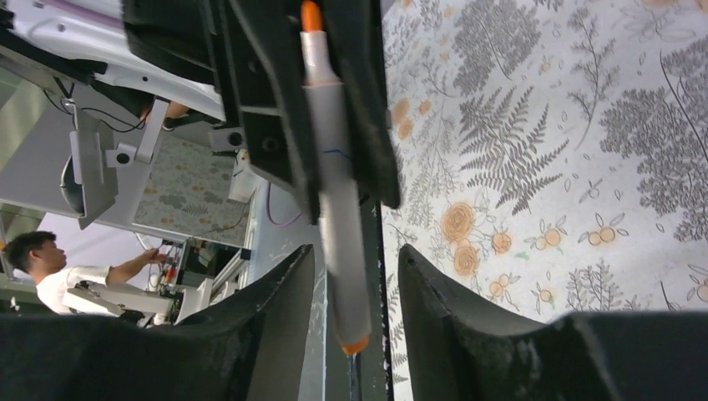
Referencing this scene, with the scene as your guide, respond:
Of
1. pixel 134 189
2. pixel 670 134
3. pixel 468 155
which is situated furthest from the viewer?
pixel 134 189

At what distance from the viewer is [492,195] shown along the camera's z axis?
32.6 cm

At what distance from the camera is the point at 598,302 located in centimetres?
22.9

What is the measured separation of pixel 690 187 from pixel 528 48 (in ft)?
0.638

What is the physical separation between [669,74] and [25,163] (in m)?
2.637

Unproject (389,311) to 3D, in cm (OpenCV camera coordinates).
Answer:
(3.5, 11.7, 39.7)

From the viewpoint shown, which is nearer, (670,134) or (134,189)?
(670,134)

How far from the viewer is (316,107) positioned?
10.0 cm

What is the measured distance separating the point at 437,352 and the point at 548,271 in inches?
9.05

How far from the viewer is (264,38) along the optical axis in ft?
0.342

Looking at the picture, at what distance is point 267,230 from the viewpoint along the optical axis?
84.0cm

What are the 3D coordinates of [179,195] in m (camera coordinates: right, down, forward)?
(-1.137, -0.056, 2.291)

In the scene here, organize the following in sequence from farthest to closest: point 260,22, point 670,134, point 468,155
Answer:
point 468,155 > point 670,134 > point 260,22

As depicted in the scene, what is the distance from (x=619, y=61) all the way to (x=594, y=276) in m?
0.160

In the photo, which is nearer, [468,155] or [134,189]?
[468,155]

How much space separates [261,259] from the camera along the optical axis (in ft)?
2.683

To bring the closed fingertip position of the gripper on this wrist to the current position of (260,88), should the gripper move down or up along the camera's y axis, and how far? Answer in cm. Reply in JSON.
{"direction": "up", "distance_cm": 6.3}

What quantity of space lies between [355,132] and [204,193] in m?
2.500

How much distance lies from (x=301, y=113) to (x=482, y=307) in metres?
0.068

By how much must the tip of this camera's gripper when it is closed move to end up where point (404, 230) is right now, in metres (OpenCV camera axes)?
(0.055, 0.011, 0.268)

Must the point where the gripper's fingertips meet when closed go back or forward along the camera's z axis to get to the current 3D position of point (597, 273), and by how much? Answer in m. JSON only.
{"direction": "forward", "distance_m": 0.084}

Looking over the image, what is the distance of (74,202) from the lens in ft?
1.828

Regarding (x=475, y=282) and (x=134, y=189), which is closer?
(x=475, y=282)

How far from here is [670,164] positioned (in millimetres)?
217

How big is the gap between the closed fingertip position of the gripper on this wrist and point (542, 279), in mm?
182

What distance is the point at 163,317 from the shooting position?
3.357 feet

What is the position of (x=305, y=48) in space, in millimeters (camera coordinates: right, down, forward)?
(-15, -45, 103)
